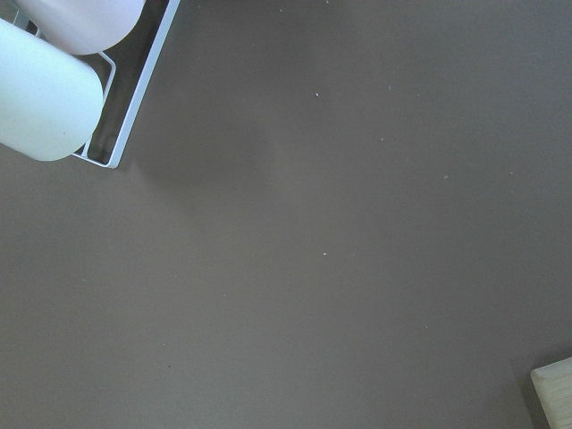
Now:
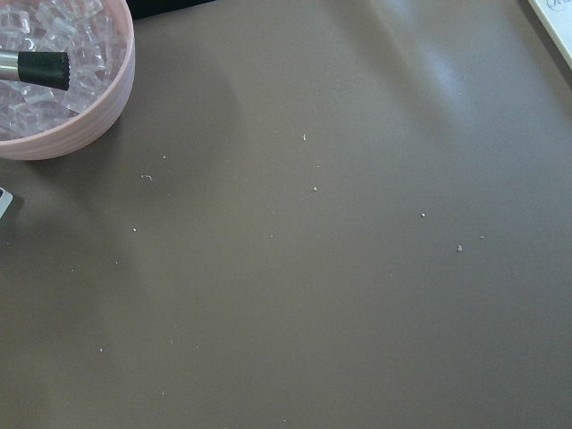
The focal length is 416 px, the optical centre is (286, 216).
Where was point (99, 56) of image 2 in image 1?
out of view
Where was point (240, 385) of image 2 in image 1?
[464, 136]
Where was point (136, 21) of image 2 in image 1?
out of view
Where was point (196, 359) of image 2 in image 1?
[416, 107]
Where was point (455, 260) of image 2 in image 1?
out of view
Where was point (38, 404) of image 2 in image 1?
[260, 143]
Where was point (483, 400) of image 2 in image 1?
out of view
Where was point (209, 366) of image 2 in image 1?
[431, 115]
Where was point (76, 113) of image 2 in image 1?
out of view
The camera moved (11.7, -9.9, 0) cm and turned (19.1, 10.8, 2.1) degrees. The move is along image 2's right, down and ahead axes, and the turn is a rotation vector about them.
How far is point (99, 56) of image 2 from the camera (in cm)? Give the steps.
Match in image 1: out of view, so can't triangulate
Depth by eye ≈ 39.1 cm
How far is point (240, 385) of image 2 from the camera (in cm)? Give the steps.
Match in image 1: (464, 136)
Lens distortion: small
With the camera's turn undone = (464, 136) rotated by (-19.1, -10.8, -2.1) degrees = (375, 272)
Parallax in x = 375 - 240 = 135 px
Pixels from centre = 375 - 286 = 89 px
Depth = (focal length · move right - pixels from centre · move ahead) / parallax = (416 · 11.7 - 89 · 0) / 135 = (4867.2 - 0) / 135 = 4867.2 / 135 = 36.1 cm
